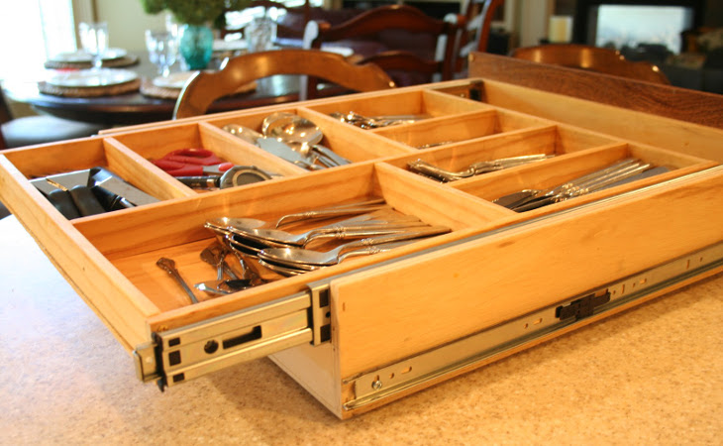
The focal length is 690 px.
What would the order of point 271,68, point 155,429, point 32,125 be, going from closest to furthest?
point 155,429, point 271,68, point 32,125

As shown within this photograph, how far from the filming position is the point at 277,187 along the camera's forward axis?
33.2 inches

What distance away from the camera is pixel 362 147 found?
1.06 m

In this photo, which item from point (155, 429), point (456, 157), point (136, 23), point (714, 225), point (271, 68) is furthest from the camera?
point (136, 23)

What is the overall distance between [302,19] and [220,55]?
75.6 inches

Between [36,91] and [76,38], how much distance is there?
244cm

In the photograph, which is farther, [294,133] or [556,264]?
[294,133]

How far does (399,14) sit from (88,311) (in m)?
1.70

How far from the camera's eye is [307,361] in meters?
0.65

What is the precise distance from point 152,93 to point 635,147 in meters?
1.51

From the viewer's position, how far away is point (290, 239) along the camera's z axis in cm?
75

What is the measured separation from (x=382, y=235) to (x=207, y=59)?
70.7 inches

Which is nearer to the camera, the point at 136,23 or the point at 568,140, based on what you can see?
the point at 568,140

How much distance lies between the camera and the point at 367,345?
59cm

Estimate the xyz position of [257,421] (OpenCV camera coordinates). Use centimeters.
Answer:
(-10, 18, 63)

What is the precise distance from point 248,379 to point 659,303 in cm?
50

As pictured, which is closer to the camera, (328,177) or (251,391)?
(251,391)

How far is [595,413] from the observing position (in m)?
0.64

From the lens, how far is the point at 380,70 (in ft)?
5.41

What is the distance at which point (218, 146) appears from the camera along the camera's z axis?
109 cm

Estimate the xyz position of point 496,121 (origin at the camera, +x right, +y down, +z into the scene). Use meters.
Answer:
(0.24, -0.18, 1.20)

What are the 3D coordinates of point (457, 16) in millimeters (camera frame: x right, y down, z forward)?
(343, -742, 2479)

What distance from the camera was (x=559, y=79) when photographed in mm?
1279
